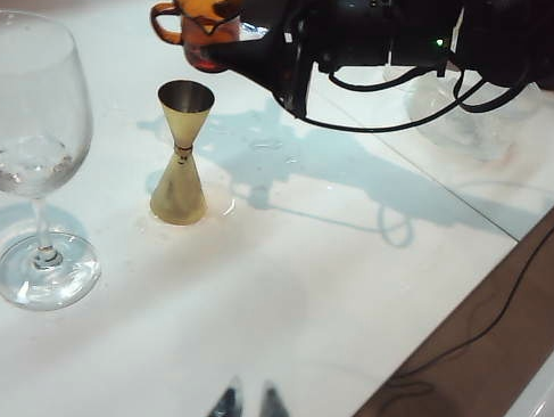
depth of the jigger @ (183,160) (inches) = 17.4
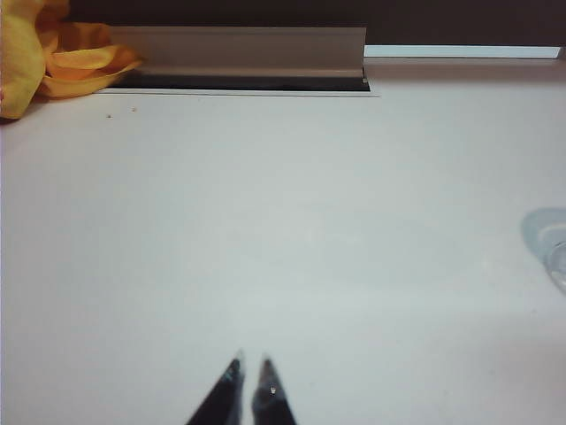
depth of the yellow cloth @ (53,57) (inches) = 19.4
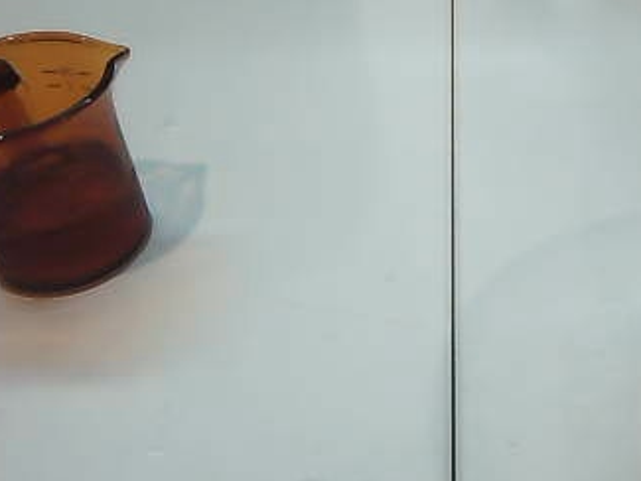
depth of pixel (200,83) (inches) = 14.7
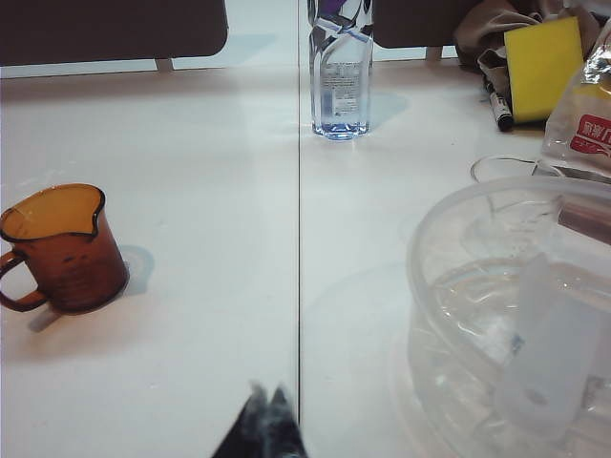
depth of the yellow sponge @ (543,52) (inches) = 17.4
